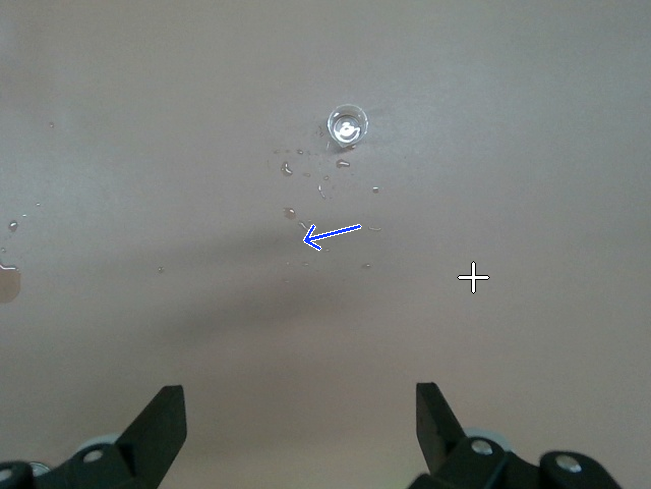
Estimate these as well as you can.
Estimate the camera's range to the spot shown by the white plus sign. 58.7 centimeters
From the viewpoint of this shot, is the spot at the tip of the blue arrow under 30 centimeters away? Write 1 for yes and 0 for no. 0
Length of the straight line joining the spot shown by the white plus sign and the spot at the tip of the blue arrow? 25.6 centimeters
